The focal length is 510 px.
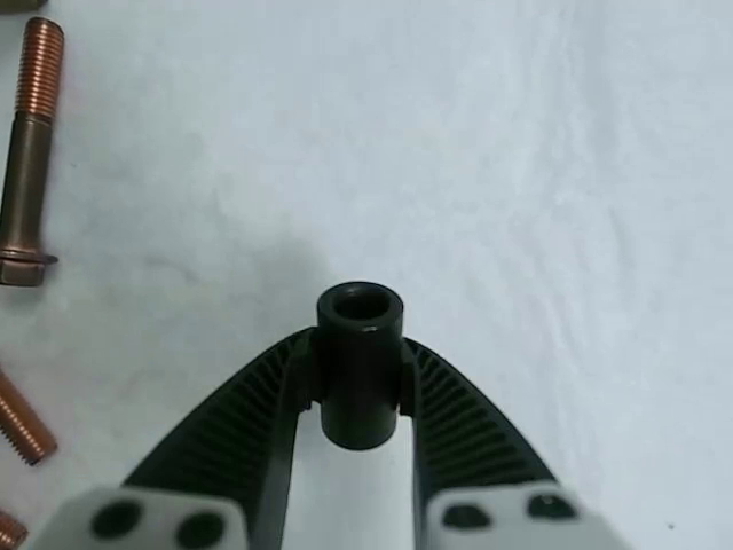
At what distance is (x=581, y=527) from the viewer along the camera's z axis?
0.073 m

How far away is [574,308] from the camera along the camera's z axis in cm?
14.9

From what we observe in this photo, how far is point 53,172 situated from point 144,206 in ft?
0.096

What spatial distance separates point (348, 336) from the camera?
116 millimetres

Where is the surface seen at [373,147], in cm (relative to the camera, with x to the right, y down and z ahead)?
(-0.1, -3.7, 15.0)

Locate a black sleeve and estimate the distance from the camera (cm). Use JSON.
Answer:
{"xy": [361, 345], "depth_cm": 11.6}

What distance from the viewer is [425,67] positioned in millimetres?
149

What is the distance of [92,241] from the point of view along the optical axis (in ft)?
0.501

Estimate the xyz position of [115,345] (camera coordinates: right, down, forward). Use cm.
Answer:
(-7.7, 2.1, 15.3)

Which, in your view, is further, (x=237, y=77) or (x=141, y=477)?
(x=237, y=77)

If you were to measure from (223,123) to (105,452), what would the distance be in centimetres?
10.3

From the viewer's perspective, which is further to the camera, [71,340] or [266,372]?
[71,340]

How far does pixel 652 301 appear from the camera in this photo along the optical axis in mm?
148

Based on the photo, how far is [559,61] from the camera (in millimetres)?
148

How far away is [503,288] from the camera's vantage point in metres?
0.149

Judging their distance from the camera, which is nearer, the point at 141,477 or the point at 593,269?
the point at 141,477

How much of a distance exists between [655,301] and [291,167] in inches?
4.39

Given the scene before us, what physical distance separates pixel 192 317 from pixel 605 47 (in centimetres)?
14.2
